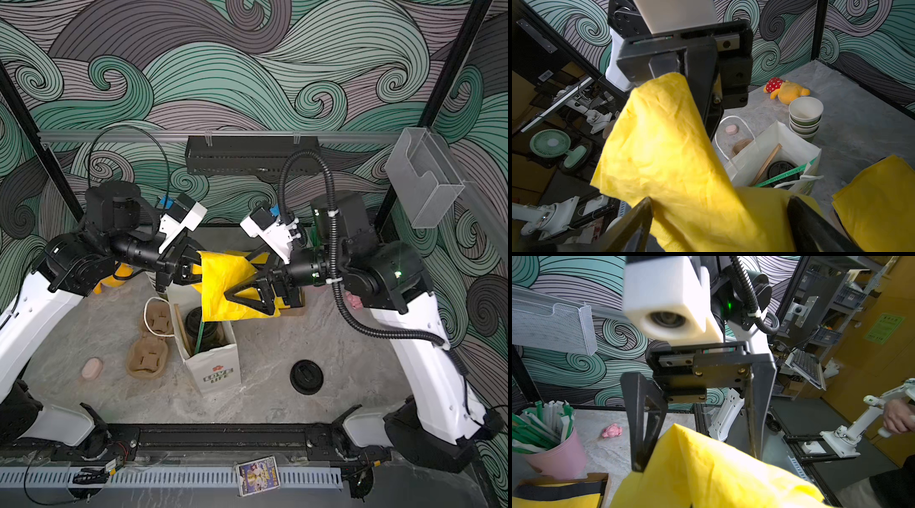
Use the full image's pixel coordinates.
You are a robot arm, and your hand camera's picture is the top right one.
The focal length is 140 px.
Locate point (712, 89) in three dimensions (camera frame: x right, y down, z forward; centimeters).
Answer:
(-0.5, -2.1, 9.1)

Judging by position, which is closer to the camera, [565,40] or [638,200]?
[638,200]

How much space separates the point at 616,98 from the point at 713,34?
35.7cm

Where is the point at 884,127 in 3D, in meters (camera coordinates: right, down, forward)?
(0.572, 0.009, 0.491)

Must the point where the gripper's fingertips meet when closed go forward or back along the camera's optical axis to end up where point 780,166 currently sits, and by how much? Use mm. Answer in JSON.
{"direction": "forward", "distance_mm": 312}

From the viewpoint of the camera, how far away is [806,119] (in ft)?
1.325

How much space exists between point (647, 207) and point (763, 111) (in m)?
0.686

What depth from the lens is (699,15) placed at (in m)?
0.099

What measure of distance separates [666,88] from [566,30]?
704 mm

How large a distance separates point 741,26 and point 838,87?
2.469ft

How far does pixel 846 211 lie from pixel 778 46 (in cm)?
70.4

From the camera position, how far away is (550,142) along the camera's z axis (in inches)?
46.22

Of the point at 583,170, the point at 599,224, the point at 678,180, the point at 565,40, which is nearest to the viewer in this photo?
the point at 678,180

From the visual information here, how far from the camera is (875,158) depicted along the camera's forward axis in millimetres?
450

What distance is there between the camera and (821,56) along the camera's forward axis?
0.796m

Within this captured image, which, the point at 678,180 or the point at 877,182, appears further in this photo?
the point at 877,182

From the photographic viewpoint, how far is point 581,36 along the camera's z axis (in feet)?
1.659

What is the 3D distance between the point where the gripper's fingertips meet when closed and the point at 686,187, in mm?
34

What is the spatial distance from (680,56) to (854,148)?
63.7 cm

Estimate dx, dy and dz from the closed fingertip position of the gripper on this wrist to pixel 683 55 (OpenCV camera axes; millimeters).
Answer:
(-23, -93, 0)

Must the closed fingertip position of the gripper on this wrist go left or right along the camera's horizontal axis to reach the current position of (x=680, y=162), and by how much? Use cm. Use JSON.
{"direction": "left", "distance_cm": 1.8}

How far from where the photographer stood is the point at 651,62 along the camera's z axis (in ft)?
0.306

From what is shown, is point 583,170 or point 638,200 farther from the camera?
point 583,170

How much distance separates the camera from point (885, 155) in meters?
0.444

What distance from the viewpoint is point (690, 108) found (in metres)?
0.073

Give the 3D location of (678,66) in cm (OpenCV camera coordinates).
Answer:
(-2.7, -3.4, 9.2)

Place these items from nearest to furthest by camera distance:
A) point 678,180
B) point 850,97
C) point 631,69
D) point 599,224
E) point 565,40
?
point 678,180, point 631,69, point 565,40, point 850,97, point 599,224
